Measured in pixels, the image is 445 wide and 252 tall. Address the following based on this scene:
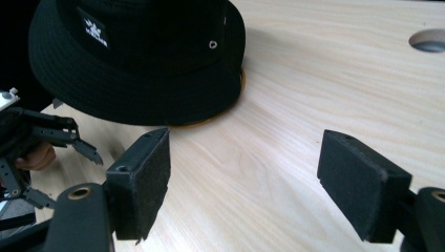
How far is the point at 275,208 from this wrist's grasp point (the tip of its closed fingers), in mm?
137

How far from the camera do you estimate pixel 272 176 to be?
0.240 meters

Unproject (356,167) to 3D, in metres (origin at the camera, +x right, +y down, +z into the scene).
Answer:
(0.045, 0.014, 0.077)

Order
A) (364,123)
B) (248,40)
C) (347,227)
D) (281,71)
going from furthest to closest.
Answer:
(248,40) → (281,71) → (364,123) → (347,227)

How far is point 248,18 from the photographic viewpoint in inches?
18.62

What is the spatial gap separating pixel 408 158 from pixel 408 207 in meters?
0.187

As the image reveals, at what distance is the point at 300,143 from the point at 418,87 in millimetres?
141

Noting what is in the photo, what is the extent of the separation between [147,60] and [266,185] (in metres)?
0.176

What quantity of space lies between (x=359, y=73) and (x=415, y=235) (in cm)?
27.3

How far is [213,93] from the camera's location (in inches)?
11.33

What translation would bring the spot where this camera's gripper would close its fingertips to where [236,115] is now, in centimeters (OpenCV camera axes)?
(1.1, -2.1, 20.0)

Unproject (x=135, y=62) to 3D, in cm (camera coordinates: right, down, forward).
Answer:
(-8.8, -6.5, 23.2)

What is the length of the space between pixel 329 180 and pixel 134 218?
74 mm

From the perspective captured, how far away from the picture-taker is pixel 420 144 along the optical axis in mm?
212

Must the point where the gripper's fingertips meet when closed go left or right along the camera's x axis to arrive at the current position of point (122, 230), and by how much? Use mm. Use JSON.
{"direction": "left", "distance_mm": 39}

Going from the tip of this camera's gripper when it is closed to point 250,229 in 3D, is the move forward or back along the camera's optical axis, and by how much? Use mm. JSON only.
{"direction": "forward", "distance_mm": 103}

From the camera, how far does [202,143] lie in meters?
0.302

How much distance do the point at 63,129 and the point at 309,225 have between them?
310 mm

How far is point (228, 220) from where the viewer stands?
22.7 centimetres

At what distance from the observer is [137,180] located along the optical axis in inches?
2.62

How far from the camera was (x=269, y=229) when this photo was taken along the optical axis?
0.688 feet

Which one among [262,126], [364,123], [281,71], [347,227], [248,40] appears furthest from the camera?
[248,40]

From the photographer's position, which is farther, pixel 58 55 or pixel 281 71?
pixel 281 71

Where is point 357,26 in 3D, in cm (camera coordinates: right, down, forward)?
(20.5, -15.0, 34.4)

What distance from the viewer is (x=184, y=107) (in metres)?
0.288

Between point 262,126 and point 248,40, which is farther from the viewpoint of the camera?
point 248,40
